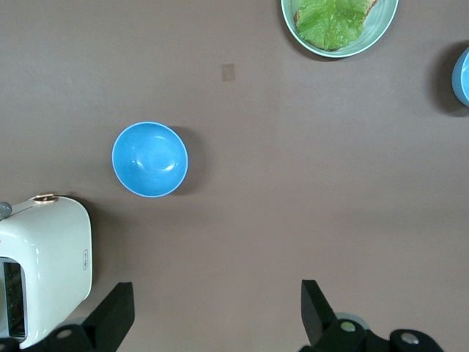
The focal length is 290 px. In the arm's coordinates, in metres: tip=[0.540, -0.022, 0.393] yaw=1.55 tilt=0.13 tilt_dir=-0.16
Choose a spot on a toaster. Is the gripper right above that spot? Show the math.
Toaster: pixel (46, 264)
Going straight down, the gripper lands at: (235, 167)
Offset right in the picture ≈ -0.298 m
Offset up in the picture ≈ -0.125 m
Picture right, in the arm's axes = (cos(yaw), sin(yaw)) = (cos(1.55), sin(1.55)) = (0.021, 1.000)
Picture up, in the arm's axes = (-sin(yaw), cos(yaw)) = (-1.000, 0.021)
Move = offset right × picture right + offset up × picture up = -0.298 × (0.021, 1.000) + (-0.125) × (-1.000, 0.021) = (0.119, -0.301) m
New position = tip + move = (0.540, -0.022) + (0.119, -0.301) = (0.659, -0.323) m
Length of the move = √(0.119² + (-0.301)²) = 0.324 m
Lined up (within 0.02 m)? 0.324 ≥ 0.02, so no
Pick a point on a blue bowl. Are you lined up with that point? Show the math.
Blue bowl: pixel (150, 160)
Going straight down, the gripper lands at: (235, 167)
Offset right in the picture ≈ -0.163 m
Offset up in the picture ≈ 0.017 m
Picture right, in the arm's axes = (cos(yaw), sin(yaw)) = (cos(1.55), sin(1.55)) = (0.021, 1.000)
Picture up, in the arm's axes = (-sin(yaw), cos(yaw)) = (-1.000, 0.021)
Move = offset right × picture right + offset up × picture up = -0.163 × (0.021, 1.000) + 0.017 × (-1.000, 0.021) = (-0.020, -0.163) m
New position = tip + move = (0.540, -0.022) + (-0.020, -0.163) = (0.520, -0.185) m
Length of the move = √((-0.020)² + (-0.163)²) = 0.164 m
Lined up (within 0.02 m)? 0.164 ≥ 0.02, so no
